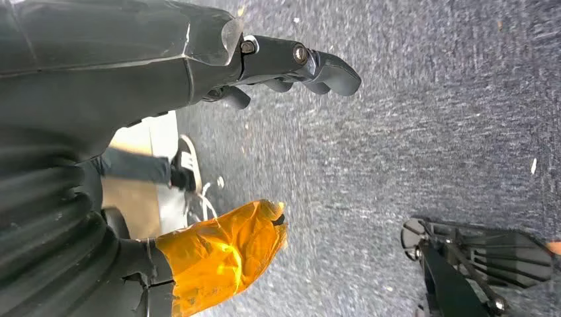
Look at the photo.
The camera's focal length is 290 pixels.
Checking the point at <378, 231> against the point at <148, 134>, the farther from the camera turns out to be the point at <148, 134>.
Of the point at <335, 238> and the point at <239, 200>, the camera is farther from the point at <239, 200>.
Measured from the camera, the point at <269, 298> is 91.3 cm away.
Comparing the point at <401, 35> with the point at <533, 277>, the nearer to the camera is the point at <533, 277>.
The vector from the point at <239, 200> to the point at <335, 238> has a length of 38.2 cm.
